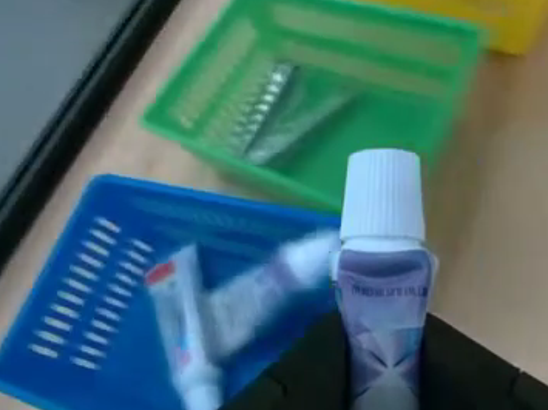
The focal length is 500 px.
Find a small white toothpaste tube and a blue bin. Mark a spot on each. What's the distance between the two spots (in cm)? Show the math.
Small white toothpaste tube: at (172, 278), depth ≈ 27.7 cm
Blue bin: at (79, 362), depth ≈ 25.9 cm
Gap in the image plane ≈ 6.1 cm
Depth gap = 27.7 - 25.9 = 1.8 cm
Straight-line distance = sqrt(gap in the image plane^2 + depth gap^2) = sqrt(6.1^2 + 1.8^2) = 6.4 cm
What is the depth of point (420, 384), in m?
0.088
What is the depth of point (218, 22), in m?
0.282
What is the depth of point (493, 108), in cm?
28.2
